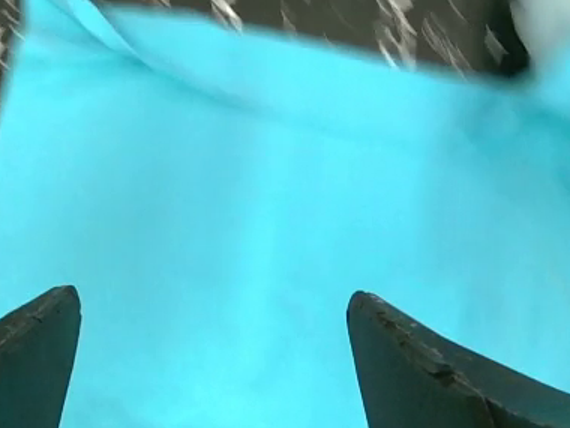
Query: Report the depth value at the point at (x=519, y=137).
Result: 455 mm
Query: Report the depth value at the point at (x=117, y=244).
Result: 403 mm
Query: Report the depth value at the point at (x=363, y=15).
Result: 464 mm
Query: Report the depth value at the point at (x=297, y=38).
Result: 454 mm
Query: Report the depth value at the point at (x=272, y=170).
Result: 428 mm
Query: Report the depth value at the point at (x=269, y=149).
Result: 431 mm
